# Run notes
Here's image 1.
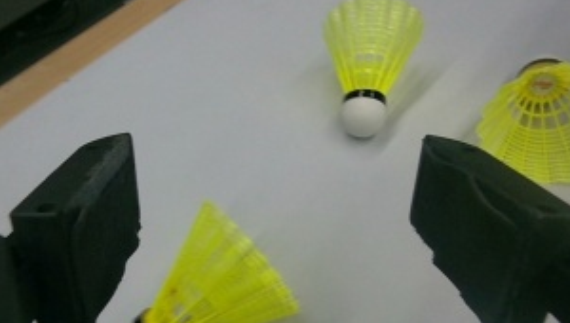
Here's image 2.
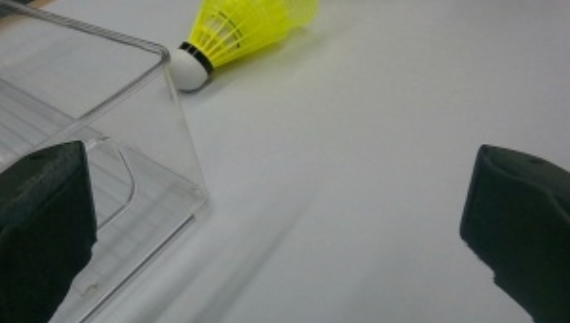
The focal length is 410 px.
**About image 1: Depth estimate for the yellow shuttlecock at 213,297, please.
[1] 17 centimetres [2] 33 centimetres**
[1]

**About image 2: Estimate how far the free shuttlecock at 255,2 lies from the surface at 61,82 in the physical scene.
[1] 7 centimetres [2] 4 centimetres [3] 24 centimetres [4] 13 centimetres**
[4]

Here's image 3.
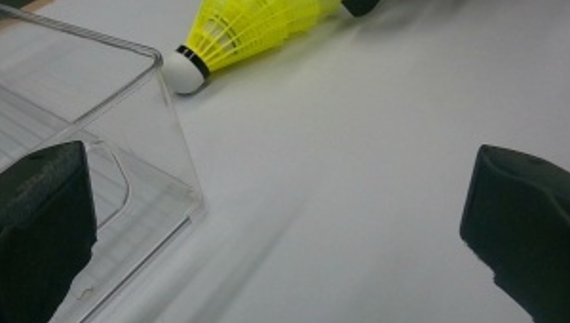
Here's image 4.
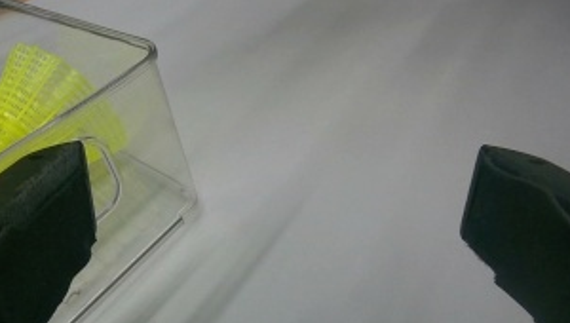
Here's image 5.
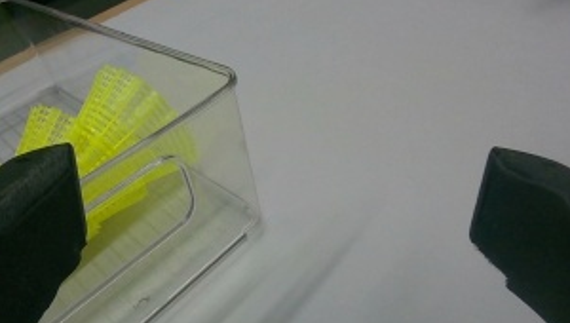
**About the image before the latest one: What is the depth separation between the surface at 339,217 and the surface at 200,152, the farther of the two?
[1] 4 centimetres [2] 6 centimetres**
[1]

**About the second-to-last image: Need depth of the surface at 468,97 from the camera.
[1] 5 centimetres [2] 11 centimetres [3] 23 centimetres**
[3]

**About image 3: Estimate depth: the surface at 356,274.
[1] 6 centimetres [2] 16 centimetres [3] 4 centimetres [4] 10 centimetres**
[2]

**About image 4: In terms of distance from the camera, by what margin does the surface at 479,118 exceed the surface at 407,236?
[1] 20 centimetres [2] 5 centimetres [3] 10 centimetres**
[2]

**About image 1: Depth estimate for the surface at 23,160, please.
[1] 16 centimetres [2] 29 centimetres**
[2]

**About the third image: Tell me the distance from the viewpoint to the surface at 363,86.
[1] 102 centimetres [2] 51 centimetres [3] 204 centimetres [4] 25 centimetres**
[4]

